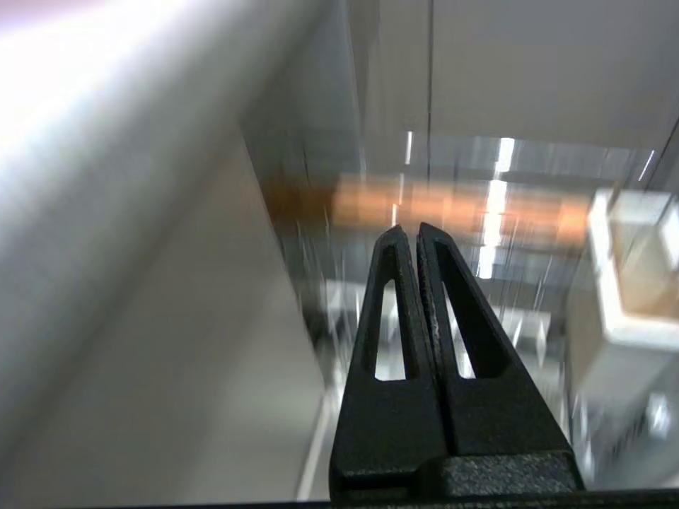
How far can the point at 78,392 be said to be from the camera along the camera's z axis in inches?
6.45

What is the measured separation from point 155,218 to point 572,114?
0.572m

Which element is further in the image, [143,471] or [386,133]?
[386,133]

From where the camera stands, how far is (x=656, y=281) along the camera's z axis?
40.1 centimetres

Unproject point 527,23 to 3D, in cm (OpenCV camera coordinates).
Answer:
(21.8, -27.0, 52.1)

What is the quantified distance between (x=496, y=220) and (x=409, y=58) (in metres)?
0.256

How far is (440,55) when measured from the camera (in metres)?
0.573

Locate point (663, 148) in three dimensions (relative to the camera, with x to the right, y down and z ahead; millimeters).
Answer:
(435, -143, 582)

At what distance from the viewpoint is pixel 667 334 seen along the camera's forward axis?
0.352 meters

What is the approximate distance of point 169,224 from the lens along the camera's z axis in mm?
204

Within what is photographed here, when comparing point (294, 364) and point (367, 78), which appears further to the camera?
point (367, 78)

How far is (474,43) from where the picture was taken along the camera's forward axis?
55.1 centimetres

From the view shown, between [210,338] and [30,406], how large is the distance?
0.358 feet

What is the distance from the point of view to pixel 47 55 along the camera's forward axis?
14.7cm

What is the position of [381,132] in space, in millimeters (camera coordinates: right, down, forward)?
(56, -164, 623)

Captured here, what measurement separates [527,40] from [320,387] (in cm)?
47.0

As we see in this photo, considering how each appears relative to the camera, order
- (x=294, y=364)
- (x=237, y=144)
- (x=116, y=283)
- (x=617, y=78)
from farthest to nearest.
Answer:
(x=617, y=78)
(x=294, y=364)
(x=237, y=144)
(x=116, y=283)

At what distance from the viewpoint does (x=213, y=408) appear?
0.261 m

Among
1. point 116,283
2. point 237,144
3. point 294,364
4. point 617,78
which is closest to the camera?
point 116,283

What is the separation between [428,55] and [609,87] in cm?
22.9

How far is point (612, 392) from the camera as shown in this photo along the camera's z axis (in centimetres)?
43.7

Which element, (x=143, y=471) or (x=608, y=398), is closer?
(x=143, y=471)

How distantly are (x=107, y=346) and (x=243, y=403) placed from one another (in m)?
0.143
